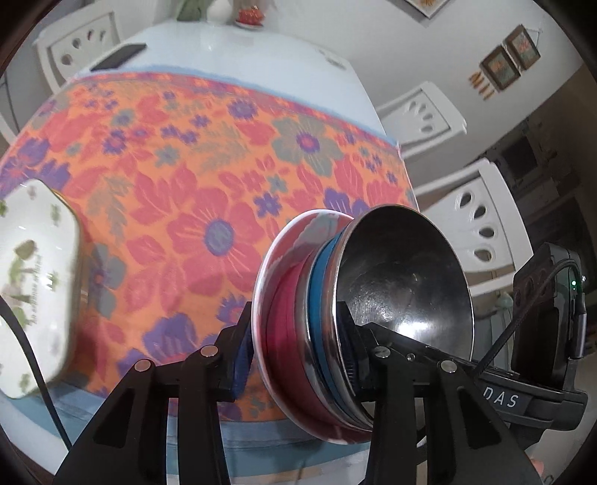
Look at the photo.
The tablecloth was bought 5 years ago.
quick check: the floral tablecloth at column 209, row 194 or the blue bowl at column 317, row 297 closer to cam? blue bowl
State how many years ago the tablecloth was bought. The tablecloth was bought 5 years ago.
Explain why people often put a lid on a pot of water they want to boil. A lid traps heat and steam, so the water boils sooner.
Report the depth value at the steel bowl at column 403, row 283. Give it in metres. 0.146
Is the point at column 298, row 231 further away from the camera than point column 349, row 199? Return a boolean. false
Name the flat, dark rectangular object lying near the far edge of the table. Probably a phone
Where along the depth axis is point column 150, row 296, counting from the camera? Give it in metres. 0.166
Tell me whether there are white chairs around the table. Yes, there are.
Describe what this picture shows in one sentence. A black gripper holds a stack of nested bowls above a table with a bright floral cloth, with white chairs around it.
